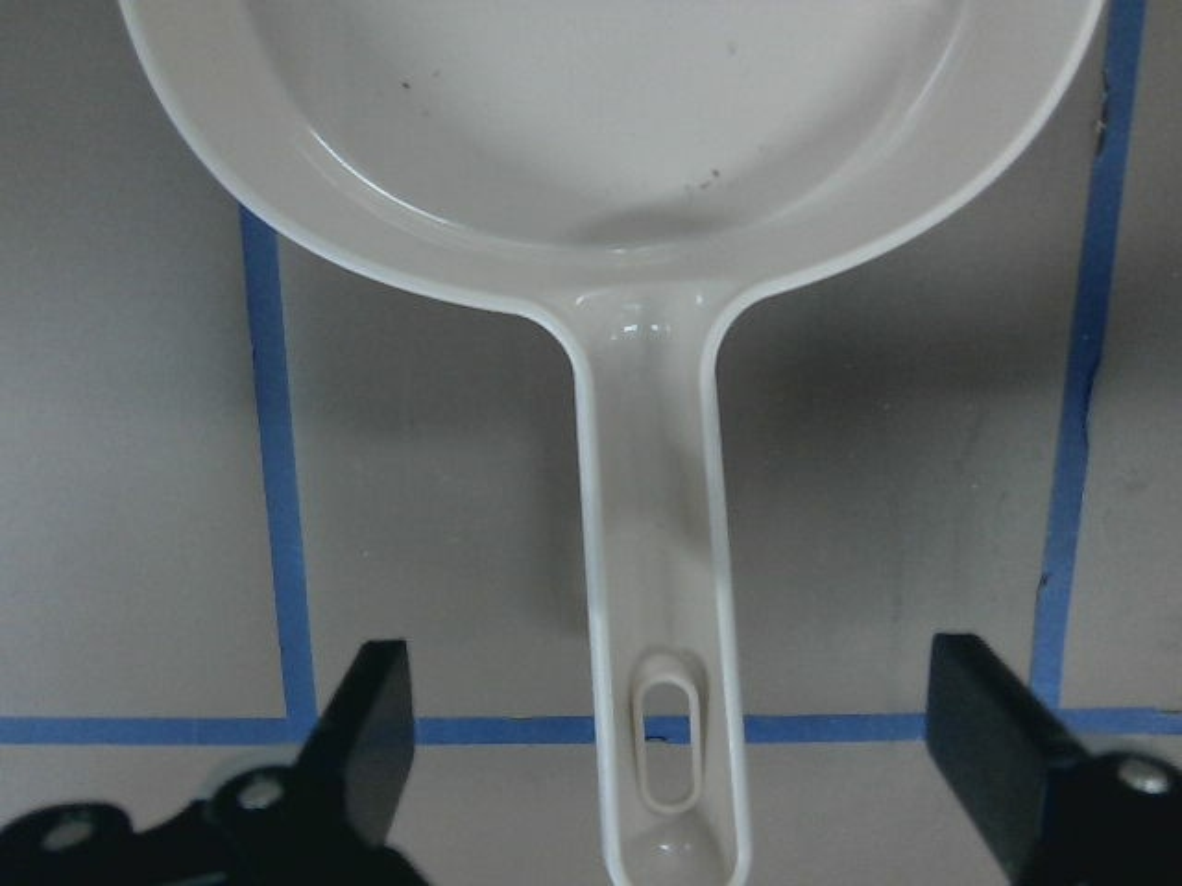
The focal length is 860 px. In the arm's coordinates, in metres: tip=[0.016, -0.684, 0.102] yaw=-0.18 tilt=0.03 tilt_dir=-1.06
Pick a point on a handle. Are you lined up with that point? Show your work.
Handle: pixel (641, 349)
Going straight down, the gripper lands at: (658, 585)
Offset right in the image ≈ -0.003 m
Offset up in the image ≈ 0.050 m
Image right, in the arm's axes = (cos(yaw), sin(yaw)) = (cos(-0.18), sin(-0.18)) = (0.984, -0.179)
Image up, in the arm's axes = (-sin(yaw), cos(yaw)) = (0.179, 0.984)
Move = offset right * image right + offset up * image up = -0.003 * (0.984, -0.179) + 0.050 * (0.179, 0.984) = (0.006, 0.050) m
Goal = tip + move = (0.016, -0.684) + (0.006, 0.050) = (0.022, -0.634) m
Length of the move = sqrt(0.006^2 + 0.050^2) = 0.050 m
Lined up (within 0.02 m)? 0.050 >= 0.02, so no
